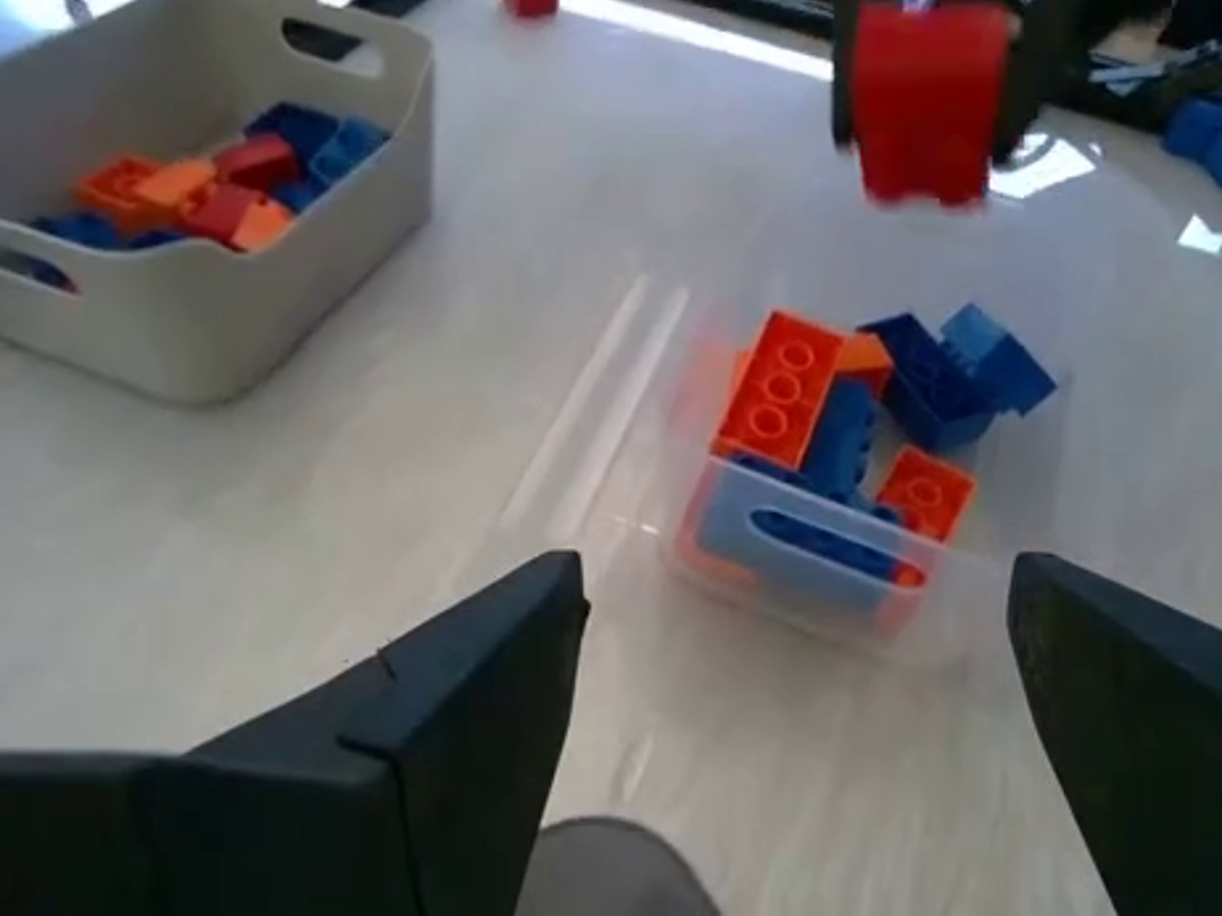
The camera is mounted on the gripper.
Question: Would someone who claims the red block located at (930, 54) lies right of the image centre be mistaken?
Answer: no

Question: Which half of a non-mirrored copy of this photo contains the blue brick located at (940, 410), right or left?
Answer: right

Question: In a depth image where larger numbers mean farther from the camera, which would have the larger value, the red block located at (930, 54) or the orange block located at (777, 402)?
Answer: the orange block

